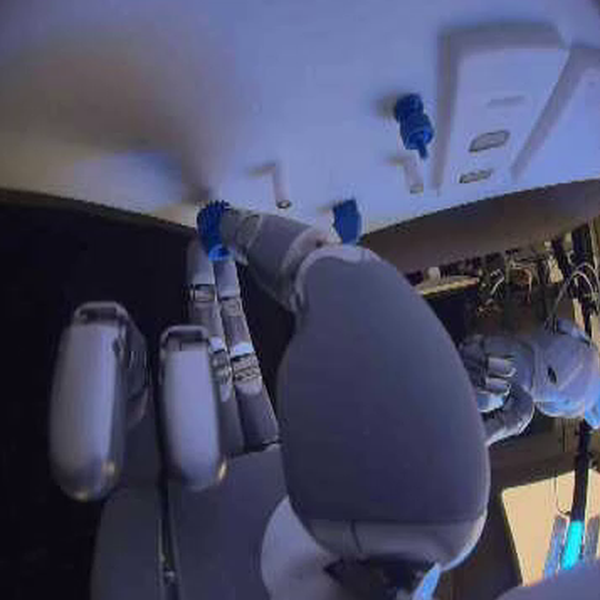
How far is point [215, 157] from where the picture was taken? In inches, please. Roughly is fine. 4 in.
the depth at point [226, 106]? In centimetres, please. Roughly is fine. 7 cm.
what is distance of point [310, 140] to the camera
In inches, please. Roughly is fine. 4 in.
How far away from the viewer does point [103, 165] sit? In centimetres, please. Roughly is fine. 7 cm.
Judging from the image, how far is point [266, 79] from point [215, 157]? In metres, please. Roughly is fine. 0.04 m.
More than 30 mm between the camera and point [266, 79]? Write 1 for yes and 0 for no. 1
